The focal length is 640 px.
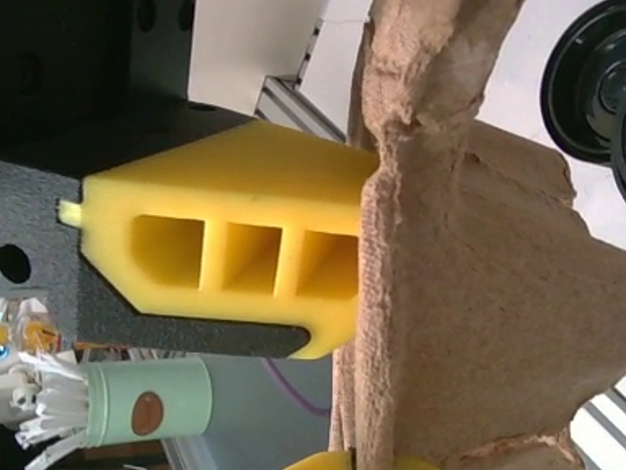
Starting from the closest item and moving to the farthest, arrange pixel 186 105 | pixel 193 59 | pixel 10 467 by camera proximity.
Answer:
pixel 186 105 < pixel 193 59 < pixel 10 467

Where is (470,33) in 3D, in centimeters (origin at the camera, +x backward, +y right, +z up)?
(-6.3, 1.6, 2.0)

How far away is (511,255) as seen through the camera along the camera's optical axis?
0.085m

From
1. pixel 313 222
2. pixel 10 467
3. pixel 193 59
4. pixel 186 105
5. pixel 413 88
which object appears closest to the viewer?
pixel 413 88

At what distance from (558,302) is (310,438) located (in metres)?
0.604

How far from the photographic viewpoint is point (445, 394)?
0.084m

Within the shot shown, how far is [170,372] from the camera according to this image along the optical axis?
84.3cm

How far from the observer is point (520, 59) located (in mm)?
458

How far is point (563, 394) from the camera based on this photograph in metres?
0.093

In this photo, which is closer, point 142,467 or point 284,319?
point 284,319

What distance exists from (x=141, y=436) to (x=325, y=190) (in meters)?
0.804

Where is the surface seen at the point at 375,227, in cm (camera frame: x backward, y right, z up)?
(-7.0, 0.7, 0.1)

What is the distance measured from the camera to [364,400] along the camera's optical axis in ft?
0.238

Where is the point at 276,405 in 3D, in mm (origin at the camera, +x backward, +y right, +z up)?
(-719, -41, -192)

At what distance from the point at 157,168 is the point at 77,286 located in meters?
0.020

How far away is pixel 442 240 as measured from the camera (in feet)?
0.256

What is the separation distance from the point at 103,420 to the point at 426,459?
76.4 cm

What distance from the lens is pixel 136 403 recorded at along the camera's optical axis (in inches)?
31.52

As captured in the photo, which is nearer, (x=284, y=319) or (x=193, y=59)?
(x=284, y=319)

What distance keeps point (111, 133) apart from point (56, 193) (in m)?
0.027

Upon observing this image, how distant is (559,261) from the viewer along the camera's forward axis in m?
0.089

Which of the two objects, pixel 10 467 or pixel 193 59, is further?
pixel 10 467
